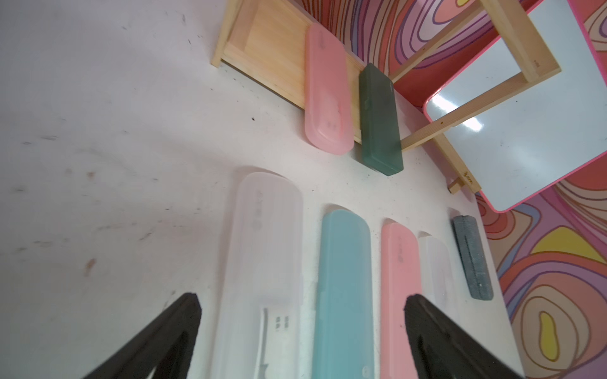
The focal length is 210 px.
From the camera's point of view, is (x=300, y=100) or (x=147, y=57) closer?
(x=147, y=57)

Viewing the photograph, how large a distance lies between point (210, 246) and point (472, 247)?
1.698 ft

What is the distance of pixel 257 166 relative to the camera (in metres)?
0.245

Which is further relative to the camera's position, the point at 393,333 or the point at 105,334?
the point at 393,333

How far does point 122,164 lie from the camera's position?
0.173 m

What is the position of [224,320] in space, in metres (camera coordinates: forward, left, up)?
(0.180, 0.068, -0.107)

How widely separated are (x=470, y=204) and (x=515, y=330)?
0.311 meters

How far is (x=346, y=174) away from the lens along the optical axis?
0.334m

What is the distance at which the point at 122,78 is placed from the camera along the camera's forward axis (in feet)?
0.632

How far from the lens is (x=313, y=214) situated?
27.2 cm

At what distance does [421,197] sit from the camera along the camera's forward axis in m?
0.451

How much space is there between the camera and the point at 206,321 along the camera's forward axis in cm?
17.3

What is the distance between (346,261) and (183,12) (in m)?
0.339

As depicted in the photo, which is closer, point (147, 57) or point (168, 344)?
point (168, 344)

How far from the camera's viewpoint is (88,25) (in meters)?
0.190

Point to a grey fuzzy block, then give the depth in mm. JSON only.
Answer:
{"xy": [472, 259], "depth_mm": 446}

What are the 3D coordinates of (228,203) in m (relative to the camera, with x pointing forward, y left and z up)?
(0.212, 0.076, -0.016)

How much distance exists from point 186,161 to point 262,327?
15.9 centimetres
